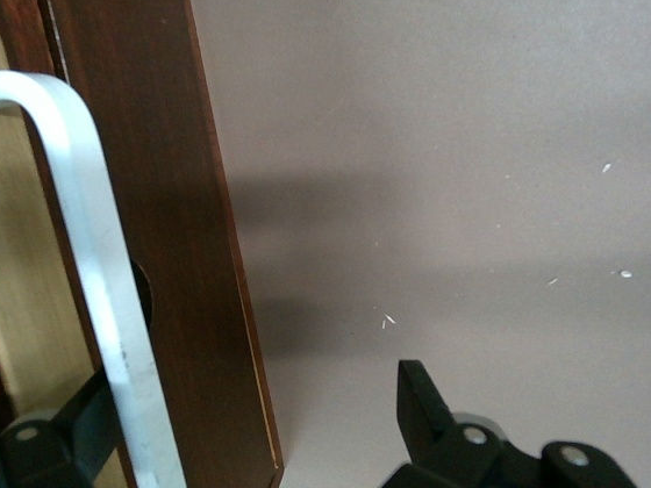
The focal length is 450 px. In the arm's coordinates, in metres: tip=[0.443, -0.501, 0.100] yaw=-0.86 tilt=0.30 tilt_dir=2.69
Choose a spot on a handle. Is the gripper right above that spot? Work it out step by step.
Handle: at (58, 110)
Spot straight below the gripper: (327, 280)
Gap right in the image ≈ -0.031 m
Gap up in the image ≈ 0.098 m
Image right, in the arm's axes = (cos(yaw), sin(yaw)) = (cos(-0.86), sin(-0.86)) = (0.652, -0.758)
Image up, in the arm's axes = (-sin(yaw), cos(yaw)) = (0.758, 0.652)
Move = gap right × image right + gap up × image up = -0.031 × (0.652, -0.758) + 0.098 × (0.758, 0.652) = (0.054, 0.087) m
Goal = tip + move = (0.443, -0.501) + (0.054, 0.087) = (0.497, -0.414) m
Distance to move = √(0.054² + 0.087²) = 0.102 m
Lined up (within 0.02 m)? 0.102 ≥ 0.02, so no
